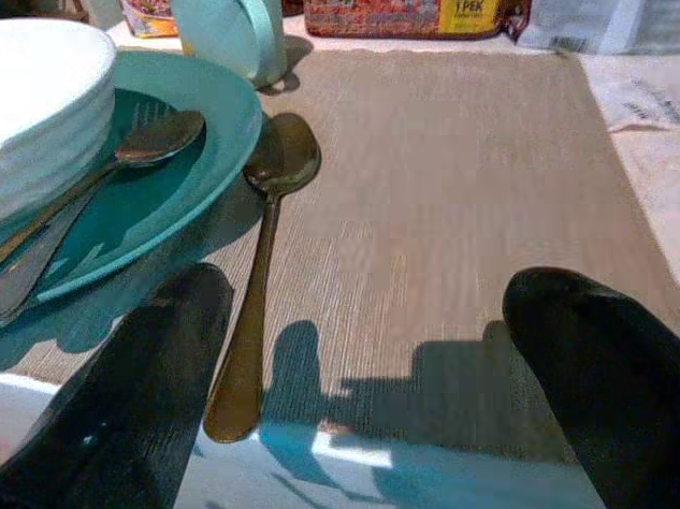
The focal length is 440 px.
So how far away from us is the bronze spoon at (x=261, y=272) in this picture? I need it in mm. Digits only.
178
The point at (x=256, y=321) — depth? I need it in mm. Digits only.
161
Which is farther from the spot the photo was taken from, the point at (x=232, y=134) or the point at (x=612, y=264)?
point at (x=232, y=134)
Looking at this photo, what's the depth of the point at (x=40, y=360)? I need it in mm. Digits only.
154
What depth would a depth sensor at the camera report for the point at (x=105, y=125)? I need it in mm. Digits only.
185
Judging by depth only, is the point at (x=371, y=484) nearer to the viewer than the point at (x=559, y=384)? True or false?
false
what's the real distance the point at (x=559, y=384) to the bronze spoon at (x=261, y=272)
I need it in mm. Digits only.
122
